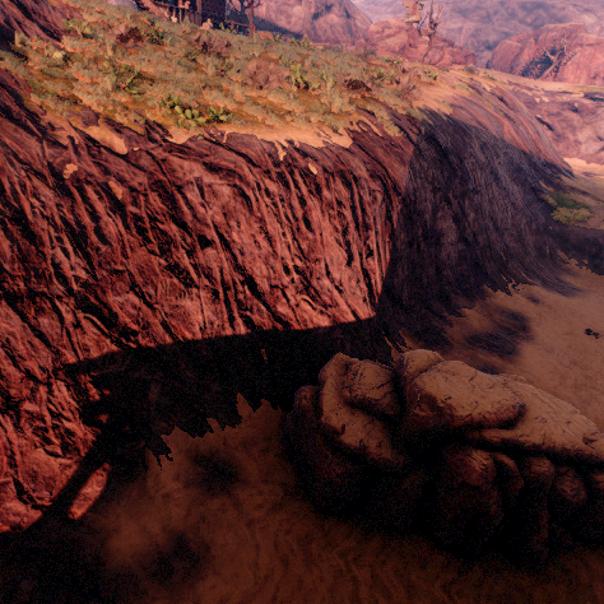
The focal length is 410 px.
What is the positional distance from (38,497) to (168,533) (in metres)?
1.89

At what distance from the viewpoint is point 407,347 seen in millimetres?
10393

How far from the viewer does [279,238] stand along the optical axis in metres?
8.80

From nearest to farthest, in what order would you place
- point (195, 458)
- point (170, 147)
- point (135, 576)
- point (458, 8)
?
1. point (135, 576)
2. point (195, 458)
3. point (170, 147)
4. point (458, 8)

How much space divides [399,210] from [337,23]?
39.2 m

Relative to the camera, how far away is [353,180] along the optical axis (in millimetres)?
9992

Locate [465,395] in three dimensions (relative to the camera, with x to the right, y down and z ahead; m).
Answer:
(2.41, 1.39, 6.04)

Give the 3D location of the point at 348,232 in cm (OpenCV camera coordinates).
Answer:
(109, -163, 981)

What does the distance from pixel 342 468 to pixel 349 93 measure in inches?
448

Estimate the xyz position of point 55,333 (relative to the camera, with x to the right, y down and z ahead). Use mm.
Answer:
(-3929, 505, 6348)

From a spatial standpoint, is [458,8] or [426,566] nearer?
[426,566]

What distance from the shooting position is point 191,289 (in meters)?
7.77

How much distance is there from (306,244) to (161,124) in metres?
3.97

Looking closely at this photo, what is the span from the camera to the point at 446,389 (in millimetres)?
6051

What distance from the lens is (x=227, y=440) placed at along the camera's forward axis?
7186 millimetres

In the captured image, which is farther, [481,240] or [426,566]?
[481,240]

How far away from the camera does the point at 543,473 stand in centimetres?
561

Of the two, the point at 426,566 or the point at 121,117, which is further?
the point at 121,117

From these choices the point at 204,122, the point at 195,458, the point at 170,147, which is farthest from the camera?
the point at 204,122

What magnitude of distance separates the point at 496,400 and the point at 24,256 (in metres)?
7.53

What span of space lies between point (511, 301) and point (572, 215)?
26.4ft

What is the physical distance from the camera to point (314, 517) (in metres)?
6.14

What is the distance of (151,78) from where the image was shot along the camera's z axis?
10659mm
